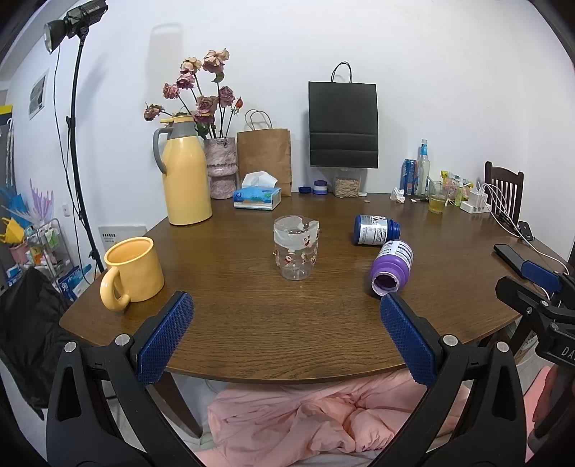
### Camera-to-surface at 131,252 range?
~0.326 meters

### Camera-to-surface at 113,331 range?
~0.222 meters

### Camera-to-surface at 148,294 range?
~0.295 meters

